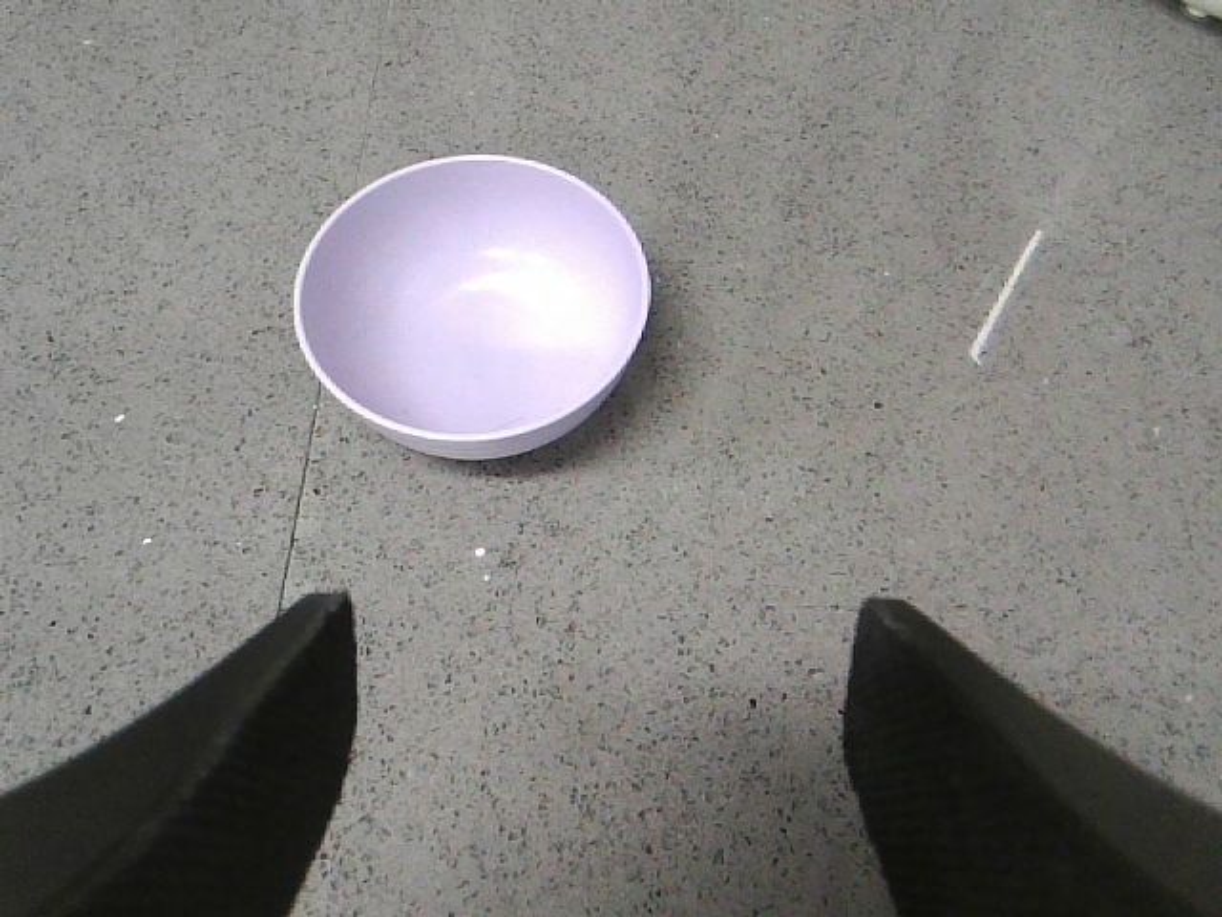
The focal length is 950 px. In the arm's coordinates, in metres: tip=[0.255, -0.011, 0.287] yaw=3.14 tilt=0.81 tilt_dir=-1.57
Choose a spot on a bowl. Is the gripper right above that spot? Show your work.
Bowl: pixel (472, 295)
Where the gripper would land: (598, 801)
Error right in the picture ≈ -0.056 m
Error up in the picture ≈ 0.202 m
Picture right, in the arm's axes = (cos(yaw), sin(yaw)) = (cos(3.14), sin(3.14)) = (-1.000, 0.002)
Picture up, in the arm's axes = (-sin(yaw), cos(yaw)) = (-0.002, -1.000)
Move = error right × picture right + error up × picture up = -0.056 × (-1.000, 0.002) + 0.202 × (-0.002, -1.000) = (0.056, -0.202) m
Goal = tip + move = (0.255, -0.011) + (0.056, -0.202) = (0.311, -0.213) m
Distance to move = √(0.056² + (-0.202)²) = 0.210 m
Lined up (within 0.02 m)? 0.210 ≥ 0.02, so no
